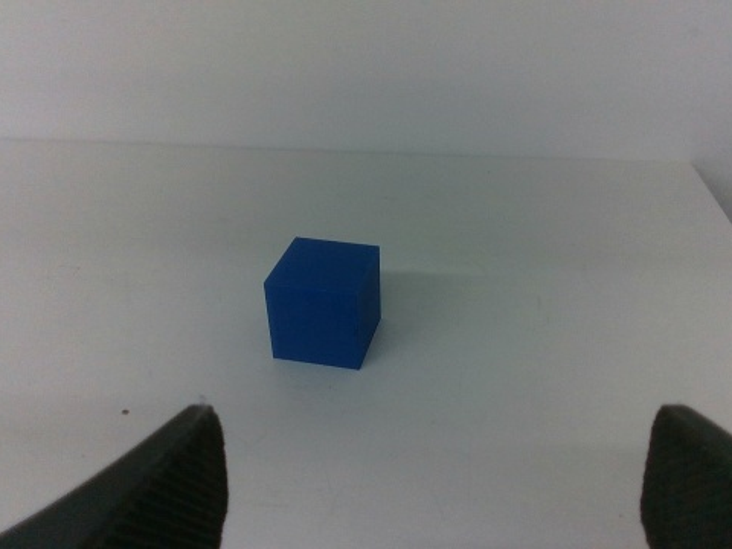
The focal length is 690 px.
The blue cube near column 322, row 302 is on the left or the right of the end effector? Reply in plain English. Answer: From what I can see, left.
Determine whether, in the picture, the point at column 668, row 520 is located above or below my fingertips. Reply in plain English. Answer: The point at column 668, row 520 appears below the fingertips in the picture.
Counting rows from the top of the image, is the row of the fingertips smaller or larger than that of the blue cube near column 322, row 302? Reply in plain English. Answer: The row number is larger for the fingertips.
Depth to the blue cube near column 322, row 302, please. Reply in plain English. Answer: Estimated at 35.6 centimeters.
